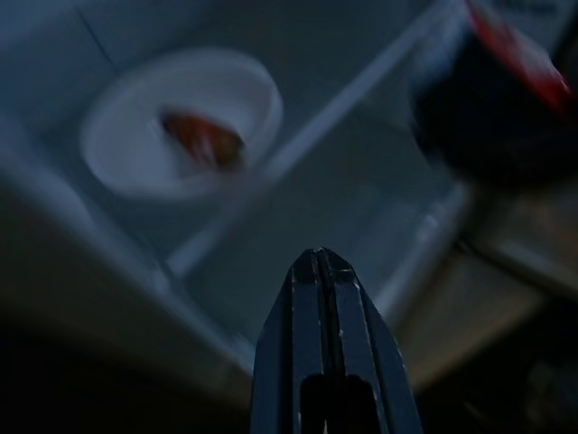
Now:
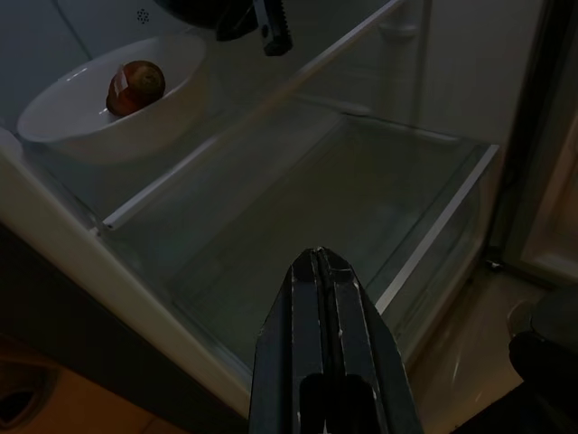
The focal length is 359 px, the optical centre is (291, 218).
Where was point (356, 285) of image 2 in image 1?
on the gripper
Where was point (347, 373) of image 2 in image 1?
on the gripper
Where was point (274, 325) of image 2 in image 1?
on the gripper
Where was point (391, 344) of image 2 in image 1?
on the gripper
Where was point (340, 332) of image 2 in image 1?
on the gripper
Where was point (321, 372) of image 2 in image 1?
on the gripper
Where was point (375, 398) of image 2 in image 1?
on the gripper
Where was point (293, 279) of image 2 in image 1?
on the gripper
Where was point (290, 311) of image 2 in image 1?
on the gripper
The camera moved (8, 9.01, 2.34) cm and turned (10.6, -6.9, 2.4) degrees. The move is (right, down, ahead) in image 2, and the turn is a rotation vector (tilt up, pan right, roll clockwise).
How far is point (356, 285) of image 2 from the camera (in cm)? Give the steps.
In image 1: it moves with the camera, so can't triangulate
Depth by eye ≈ 8.5 cm
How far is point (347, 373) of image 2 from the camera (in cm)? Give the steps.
In image 1: it moves with the camera, so can't triangulate
Depth by eye ≈ 6.5 cm
